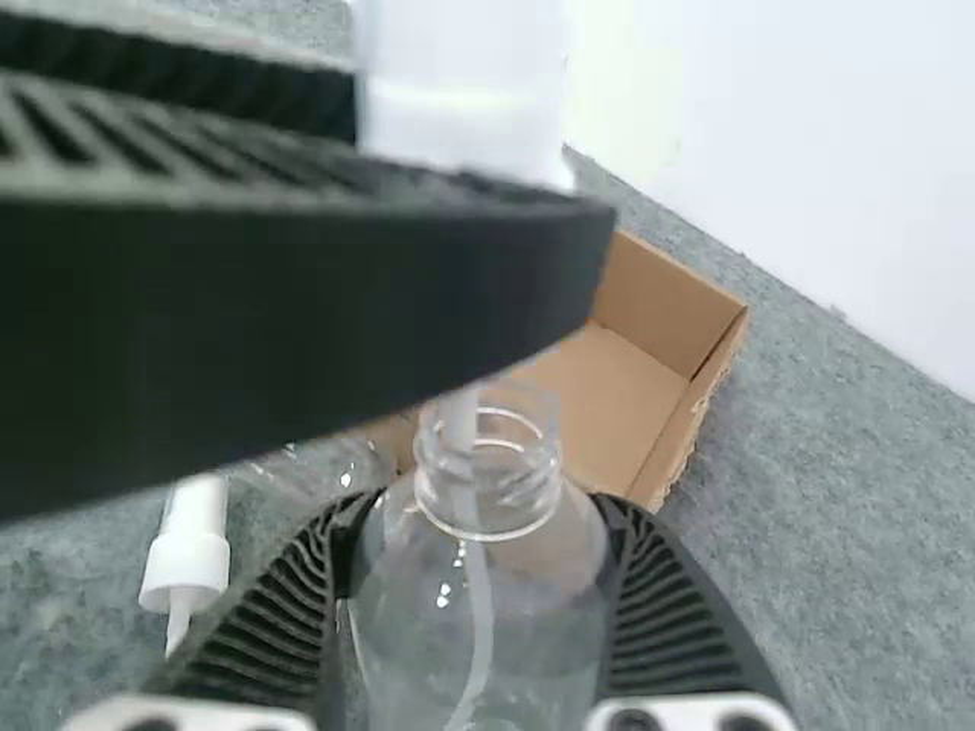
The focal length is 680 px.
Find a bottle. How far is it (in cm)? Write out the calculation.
Position in the image: (479, 590)
Edge pixels: (355, 555), (610, 555)
Apparent size = 610 − 355 = 255 px
Physical size ≈ 4.1 cm
Distance = focal length × physical size / apparent size = 680 × 4.1 / 255 = 10.9 cm
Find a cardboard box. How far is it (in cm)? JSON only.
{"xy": [634, 379], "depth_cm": 36.0}
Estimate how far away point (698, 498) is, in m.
0.313
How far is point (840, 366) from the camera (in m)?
0.430
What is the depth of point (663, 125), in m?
0.496
